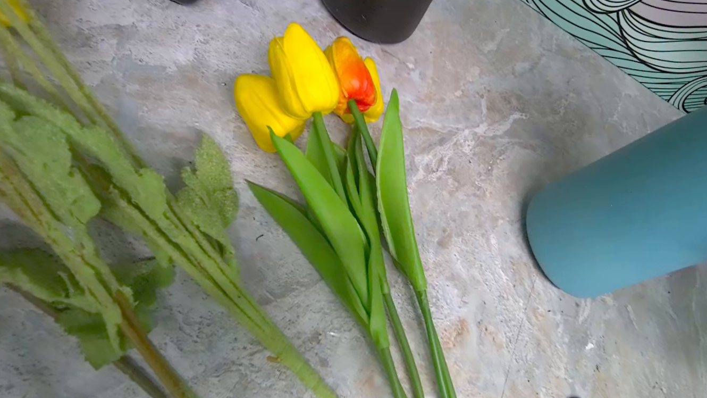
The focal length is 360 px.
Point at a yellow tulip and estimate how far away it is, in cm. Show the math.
Pixel: (303, 72)
Opposite edges: (274, 77), (328, 63)
Size in pixels = sqrt((328 - 274)**2 + (77 - 63)**2) = 56 px
True size ~ 3.1 cm
Distance from the camera = focal length * true size / size in pixels = 360 * 3.1 / 56 = 19.9 cm
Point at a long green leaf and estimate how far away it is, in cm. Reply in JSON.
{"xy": [391, 178], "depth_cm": 22.8}
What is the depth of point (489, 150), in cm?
34.6
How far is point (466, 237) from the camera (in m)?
0.292
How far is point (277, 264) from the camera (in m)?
0.213
